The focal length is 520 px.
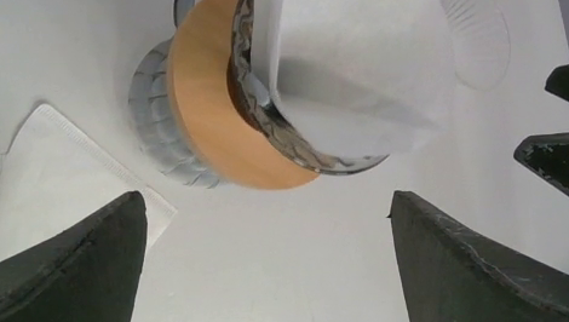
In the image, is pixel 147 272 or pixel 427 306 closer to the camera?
pixel 427 306

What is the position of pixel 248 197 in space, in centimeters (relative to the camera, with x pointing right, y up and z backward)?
(-2.8, -2.8, -40.1)

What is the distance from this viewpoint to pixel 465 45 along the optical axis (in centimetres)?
55.8

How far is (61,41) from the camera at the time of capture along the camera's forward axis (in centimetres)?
33.2

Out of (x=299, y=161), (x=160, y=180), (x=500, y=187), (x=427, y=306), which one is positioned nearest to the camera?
(x=427, y=306)

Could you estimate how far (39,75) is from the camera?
324mm

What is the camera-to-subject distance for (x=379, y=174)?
0.476 m

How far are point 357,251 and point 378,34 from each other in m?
0.253

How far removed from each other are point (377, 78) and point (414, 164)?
0.885 ft

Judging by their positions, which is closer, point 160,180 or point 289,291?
point 160,180

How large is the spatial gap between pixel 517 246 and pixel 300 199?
297 millimetres

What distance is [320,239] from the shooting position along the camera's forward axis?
1.425 ft

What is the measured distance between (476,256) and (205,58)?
0.203 m

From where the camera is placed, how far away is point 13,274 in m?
0.087

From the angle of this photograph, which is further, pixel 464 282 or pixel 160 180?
pixel 160 180

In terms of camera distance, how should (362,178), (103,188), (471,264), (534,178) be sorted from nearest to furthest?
1. (471,264)
2. (103,188)
3. (362,178)
4. (534,178)

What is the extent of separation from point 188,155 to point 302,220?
0.435 feet

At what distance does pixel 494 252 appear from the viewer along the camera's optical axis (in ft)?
0.326

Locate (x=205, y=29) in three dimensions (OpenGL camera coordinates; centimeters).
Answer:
(-4.2, 6.9, -27.1)

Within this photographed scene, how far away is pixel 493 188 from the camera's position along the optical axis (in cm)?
56.7

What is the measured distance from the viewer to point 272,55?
0.207m

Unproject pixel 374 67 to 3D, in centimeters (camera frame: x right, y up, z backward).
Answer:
(4.3, 4.5, -24.8)

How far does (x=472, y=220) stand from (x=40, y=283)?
1.698 ft
